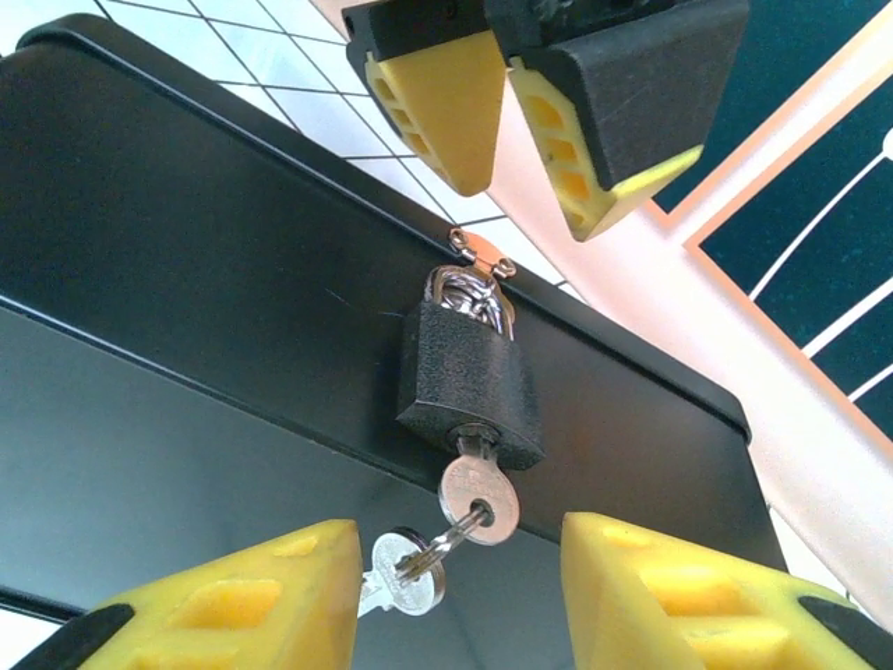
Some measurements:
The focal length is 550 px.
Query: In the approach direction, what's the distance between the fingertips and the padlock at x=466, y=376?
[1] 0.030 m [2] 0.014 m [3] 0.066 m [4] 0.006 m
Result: [1]
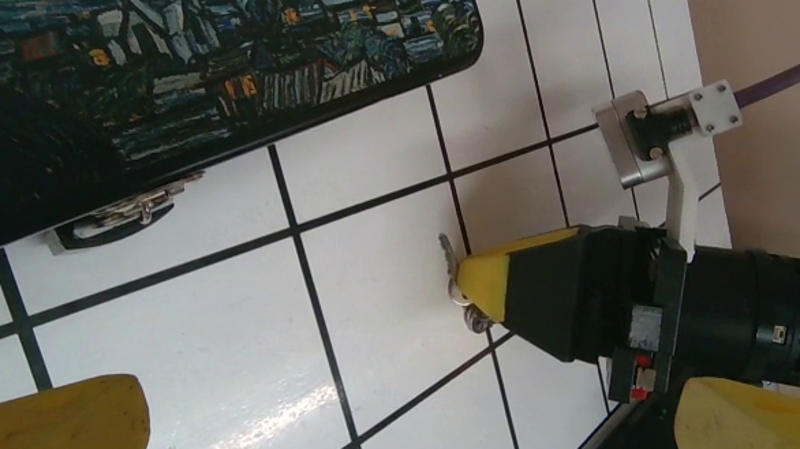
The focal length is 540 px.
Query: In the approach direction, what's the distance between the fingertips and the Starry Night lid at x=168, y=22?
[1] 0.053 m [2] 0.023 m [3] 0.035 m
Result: [1]
